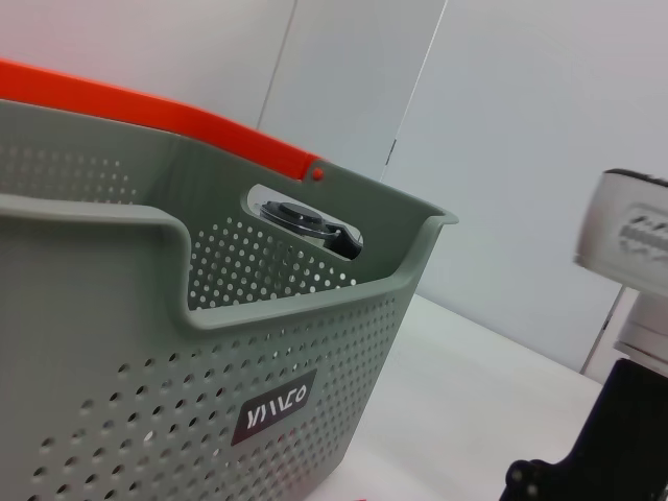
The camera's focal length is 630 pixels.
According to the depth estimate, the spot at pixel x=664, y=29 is 32 in from the camera.
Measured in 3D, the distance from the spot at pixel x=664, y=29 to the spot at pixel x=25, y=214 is 34 in.
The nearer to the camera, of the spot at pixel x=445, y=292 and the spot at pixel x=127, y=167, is the spot at pixel x=127, y=167.
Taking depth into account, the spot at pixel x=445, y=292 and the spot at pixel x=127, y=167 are 24 in apart.
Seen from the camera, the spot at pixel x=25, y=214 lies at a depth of 5 in.
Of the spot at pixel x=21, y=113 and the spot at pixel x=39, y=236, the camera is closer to the spot at pixel x=39, y=236.
